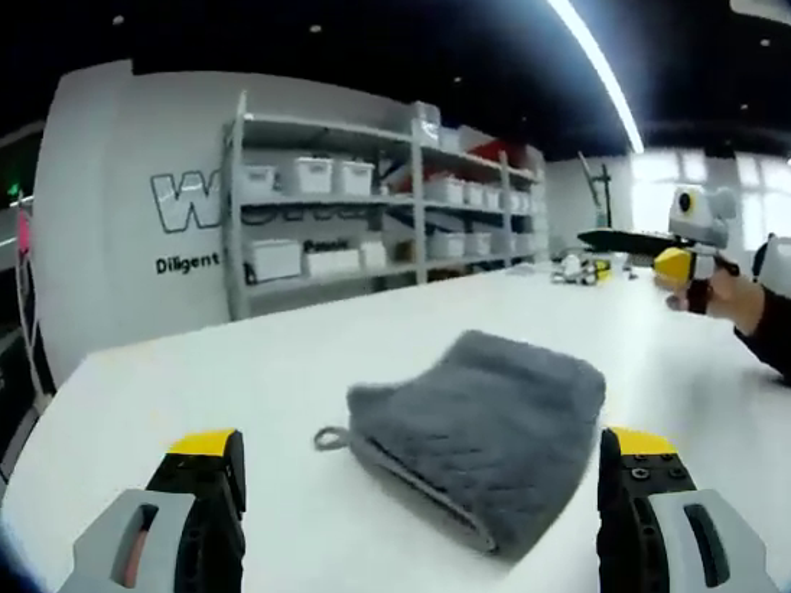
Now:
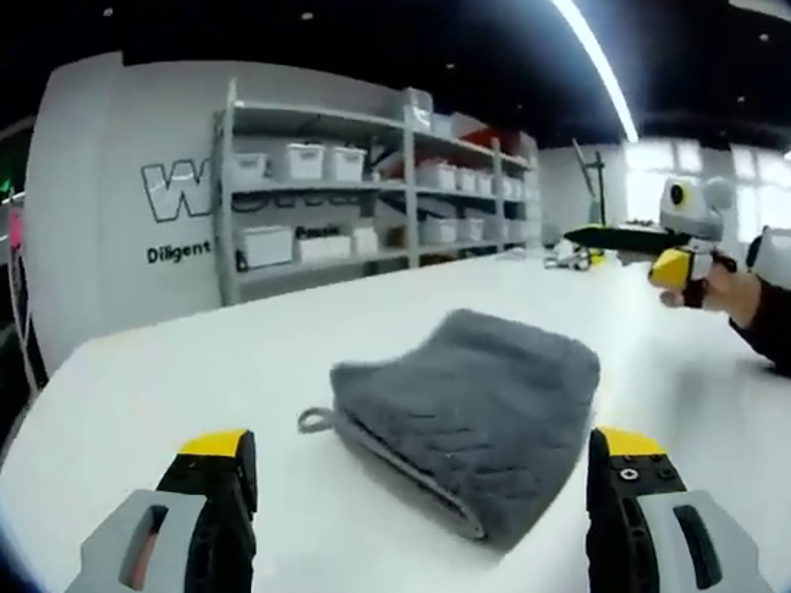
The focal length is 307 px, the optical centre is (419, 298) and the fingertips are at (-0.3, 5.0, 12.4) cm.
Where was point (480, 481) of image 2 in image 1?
[492, 498]
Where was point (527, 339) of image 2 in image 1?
[537, 361]
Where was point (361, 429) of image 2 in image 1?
[378, 449]
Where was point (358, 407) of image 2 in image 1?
[377, 431]
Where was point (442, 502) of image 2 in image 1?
[455, 518]
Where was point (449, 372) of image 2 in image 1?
[462, 394]
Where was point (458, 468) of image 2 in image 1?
[471, 485]
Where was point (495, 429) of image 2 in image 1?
[506, 448]
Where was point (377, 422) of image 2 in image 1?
[393, 442]
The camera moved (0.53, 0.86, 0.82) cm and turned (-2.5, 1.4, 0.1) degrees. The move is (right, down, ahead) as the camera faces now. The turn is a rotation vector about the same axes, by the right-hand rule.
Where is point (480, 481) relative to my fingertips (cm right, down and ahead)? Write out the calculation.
In image 1: (492, 498)
Lens distortion: too large to triangulate
Depth ≈ 13.4 cm
Right of the camera ≈ 3.2 cm
Down from the camera ≈ 9.3 cm
From the fingertips = (right, down, depth) - fingertips = (3.2, 9.3, 13.4) - (-0.3, 5.0, 12.4) = (3.5, 4.3, 1.0) cm
Between the fingers? no
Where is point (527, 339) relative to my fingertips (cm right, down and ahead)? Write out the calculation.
In image 1: (537, 361)
Lens distortion: small
Corrected for the turn = (537, 361) rotated by (2.5, -1.4, -0.1) degrees = (528, 346)
Parallax in y = 346 - 339 = 7 px, too small to triangulate
Depth ≈ 26.4 cm
Right of the camera ≈ 9.8 cm
Down from the camera ≈ 3.7 cm
From the fingertips = (right, down, depth) - fingertips = (9.8, 3.7, 26.4) - (-0.3, 5.0, 12.4) = (10.1, -1.3, 14.0) cm
Between the fingers? no
